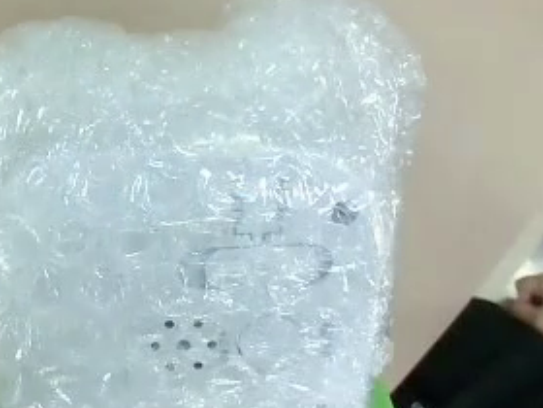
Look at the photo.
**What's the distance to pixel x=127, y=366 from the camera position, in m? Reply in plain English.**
From the lens, pixel x=127, y=366 is about 0.109 m away.

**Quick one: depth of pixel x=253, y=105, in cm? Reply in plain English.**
Pixel x=253, y=105 lies at roughly 10.7 cm from the camera.

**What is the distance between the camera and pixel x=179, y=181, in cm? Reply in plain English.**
From the viewpoint of this photo, pixel x=179, y=181 is 10.1 cm away.

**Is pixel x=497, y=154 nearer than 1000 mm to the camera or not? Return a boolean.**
true

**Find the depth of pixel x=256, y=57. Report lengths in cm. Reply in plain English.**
The depth of pixel x=256, y=57 is 11.2 cm.

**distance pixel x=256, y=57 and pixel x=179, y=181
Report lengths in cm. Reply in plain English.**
A straight line from pixel x=256, y=57 to pixel x=179, y=181 would be 2.6 cm long.

